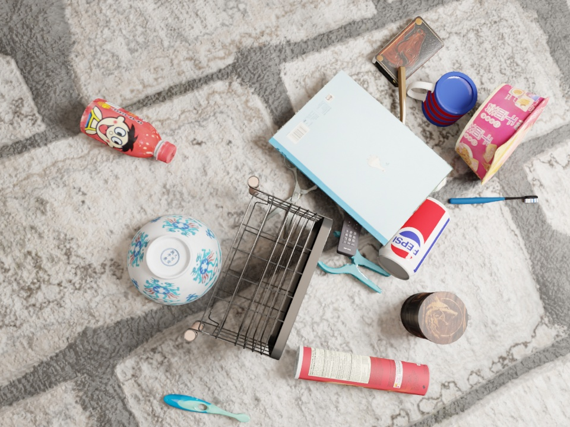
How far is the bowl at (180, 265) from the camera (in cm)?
82.7
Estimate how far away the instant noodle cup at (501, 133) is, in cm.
91.7
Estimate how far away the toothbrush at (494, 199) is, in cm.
97.2
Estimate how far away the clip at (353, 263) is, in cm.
90.9
